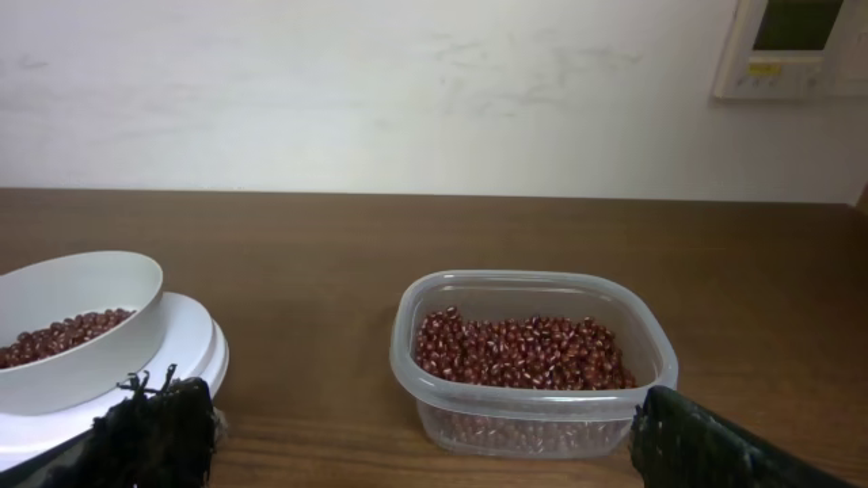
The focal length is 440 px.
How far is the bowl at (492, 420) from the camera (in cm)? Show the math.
True size ≈ 15.5 cm
Edge pixels: (391, 364), (677, 364)
Apparent size = 677 − 391 = 286 px
Distance = focal length × true size / apparent size = 440 × 15.5 / 286 = 23.8 cm
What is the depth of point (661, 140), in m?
0.576
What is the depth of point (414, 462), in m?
0.266
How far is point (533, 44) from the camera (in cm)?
52.8
